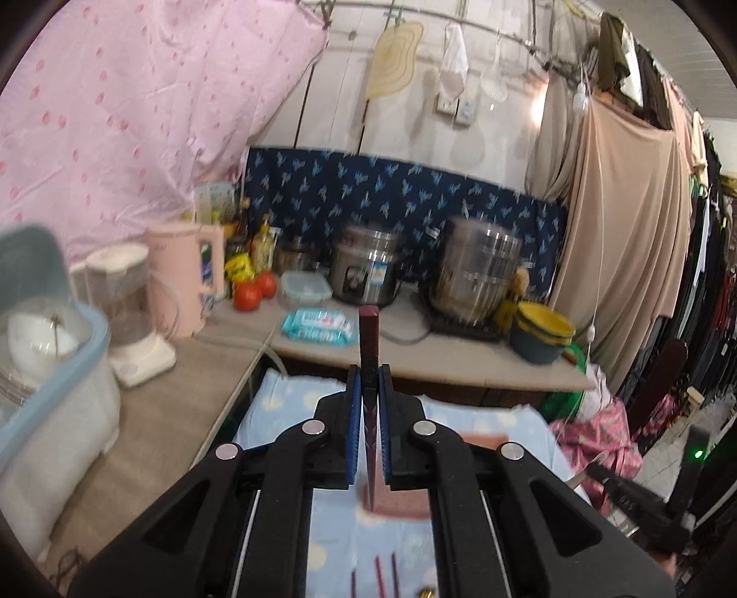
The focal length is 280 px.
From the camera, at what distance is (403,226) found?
1.141 m

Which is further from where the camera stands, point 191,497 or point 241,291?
point 241,291

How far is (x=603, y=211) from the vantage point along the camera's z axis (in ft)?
2.926

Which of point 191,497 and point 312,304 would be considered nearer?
point 191,497

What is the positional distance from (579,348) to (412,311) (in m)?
1.017

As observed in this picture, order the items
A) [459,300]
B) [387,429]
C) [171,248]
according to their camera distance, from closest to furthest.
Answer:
[387,429] < [171,248] < [459,300]

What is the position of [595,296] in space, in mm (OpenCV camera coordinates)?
(1088, -10, 1048)

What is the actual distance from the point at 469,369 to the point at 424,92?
115.3 cm

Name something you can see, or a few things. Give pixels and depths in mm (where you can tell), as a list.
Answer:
- blue dotted cloth (277,405): 498 mm
- dark red chopstick (379,575)
- pink kettle (184,272): 502 mm

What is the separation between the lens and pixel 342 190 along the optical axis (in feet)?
3.576

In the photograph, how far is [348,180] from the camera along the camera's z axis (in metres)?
1.070

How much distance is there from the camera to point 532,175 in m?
1.107

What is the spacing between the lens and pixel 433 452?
69 millimetres

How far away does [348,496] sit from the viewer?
354mm

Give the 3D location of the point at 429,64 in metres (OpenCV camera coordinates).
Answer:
(0.276, -1.071, 0.943)

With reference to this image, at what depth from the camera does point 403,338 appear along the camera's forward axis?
2.712 ft

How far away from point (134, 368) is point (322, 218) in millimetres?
934

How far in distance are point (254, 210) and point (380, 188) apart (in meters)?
0.552
